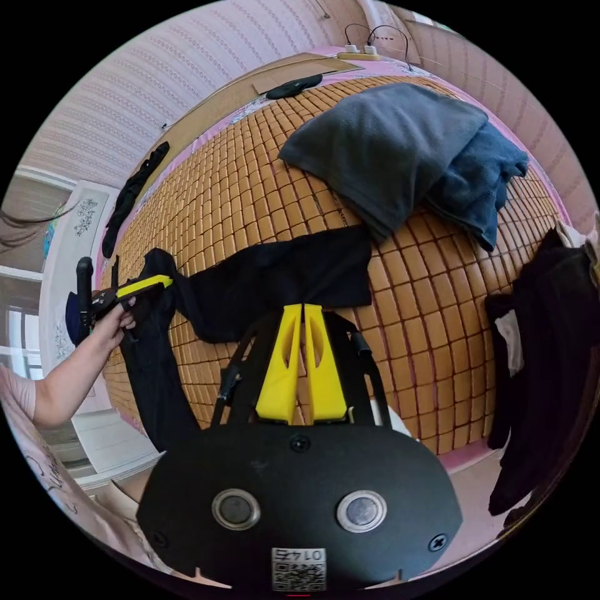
camera distance pixel (x=455, y=352) minus pixel (x=237, y=445) (inches) = 4.8
pixel (x=450, y=330) camera range (inches) = 6.7
greater camera distance (pixel (x=366, y=292), pixel (x=243, y=222)) = pixel (x=243, y=222)
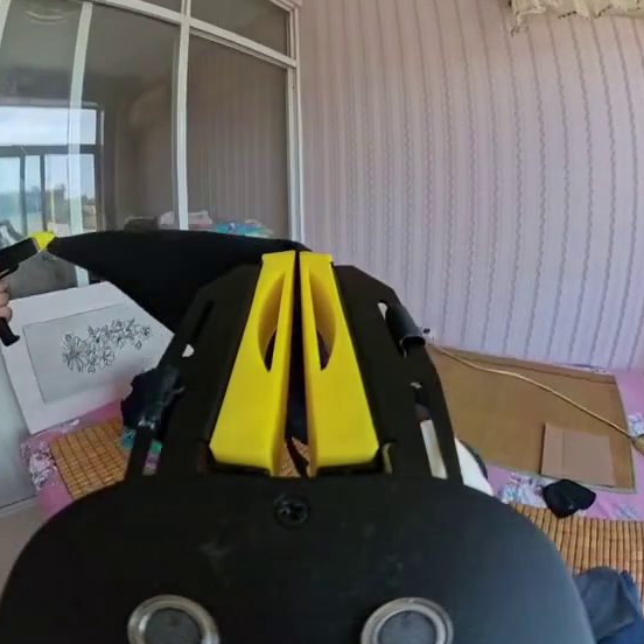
camera distance pixel (x=419, y=82) minus pixel (x=513, y=46) (inches) = 15.9
pixel (x=567, y=238) camera range (inches) = 58.8
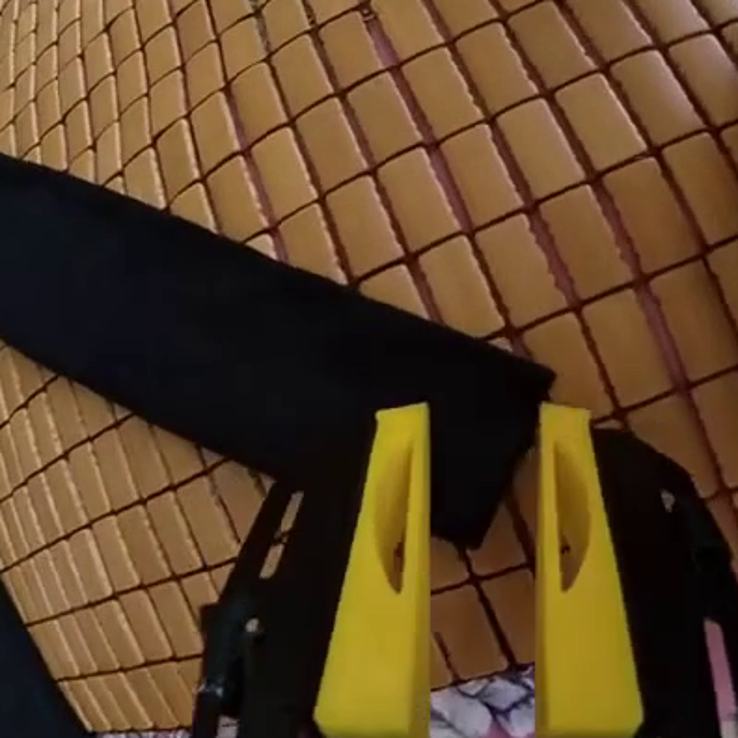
camera distance pixel (x=138, y=560) minus pixel (x=405, y=338) (inches) = 2.5
pixel (x=135, y=371) camera range (inches) = 10.6
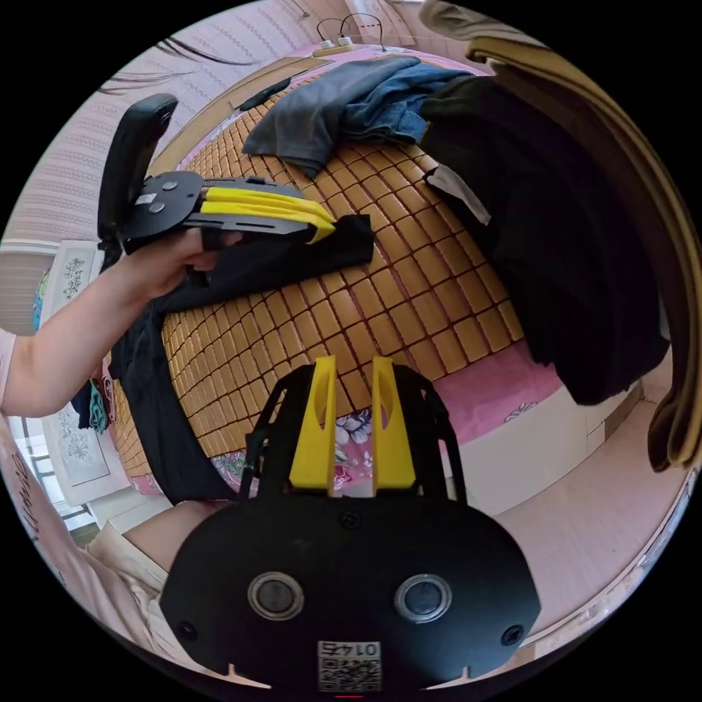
camera distance pixel (x=209, y=391) minus pixel (x=439, y=247) (inches) = 4.2
pixel (x=196, y=398) camera range (inches) = 12.5
